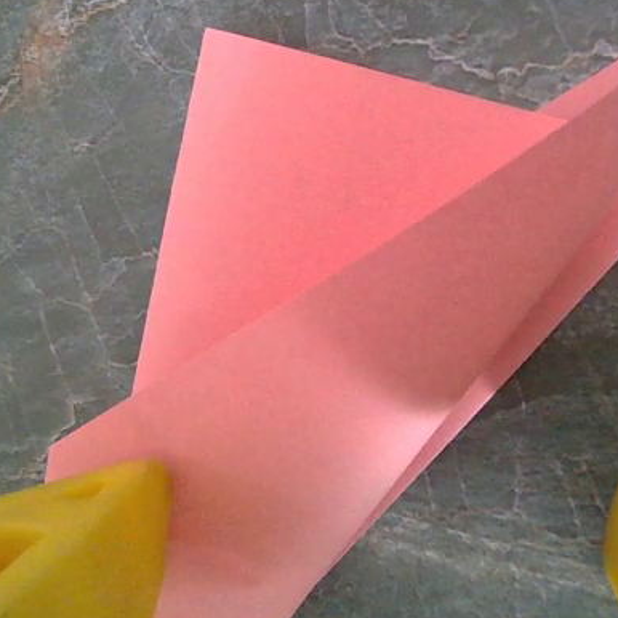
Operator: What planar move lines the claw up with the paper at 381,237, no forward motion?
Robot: Slide 3 mm to the left and 34 mm up.
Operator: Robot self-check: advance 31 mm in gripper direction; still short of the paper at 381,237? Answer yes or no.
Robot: no
